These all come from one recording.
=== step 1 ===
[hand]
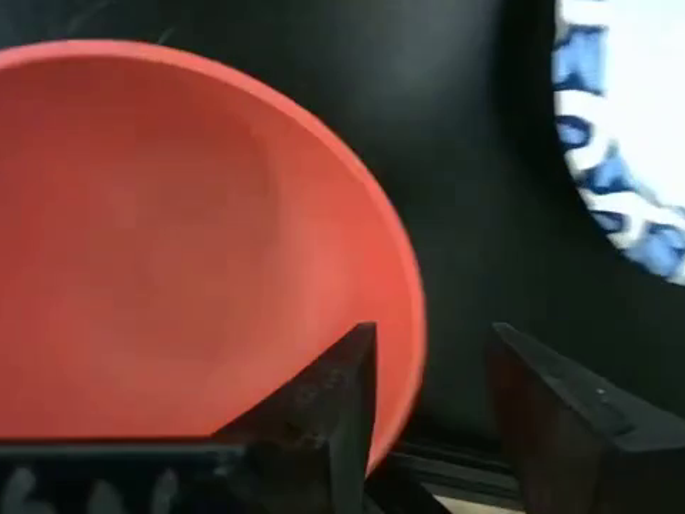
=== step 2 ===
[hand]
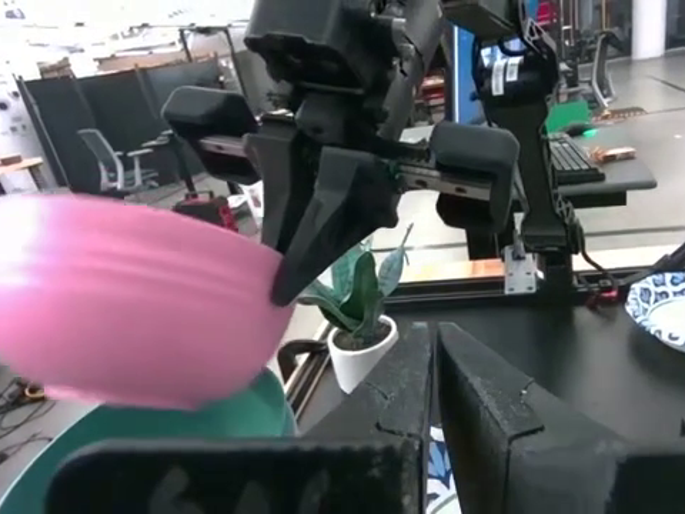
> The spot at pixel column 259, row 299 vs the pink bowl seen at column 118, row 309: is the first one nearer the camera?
no
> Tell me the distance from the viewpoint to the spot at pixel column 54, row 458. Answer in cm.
approx. 29.4 cm
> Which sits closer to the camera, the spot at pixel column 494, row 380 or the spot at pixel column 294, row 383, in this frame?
the spot at pixel column 494, row 380
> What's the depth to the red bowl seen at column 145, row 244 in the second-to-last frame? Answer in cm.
approx. 19.2 cm
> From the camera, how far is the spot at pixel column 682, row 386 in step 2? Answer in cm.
approx. 49.9 cm
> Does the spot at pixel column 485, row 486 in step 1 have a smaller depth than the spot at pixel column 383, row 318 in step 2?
yes
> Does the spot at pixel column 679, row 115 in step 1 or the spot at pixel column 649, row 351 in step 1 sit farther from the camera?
the spot at pixel column 649, row 351 in step 1
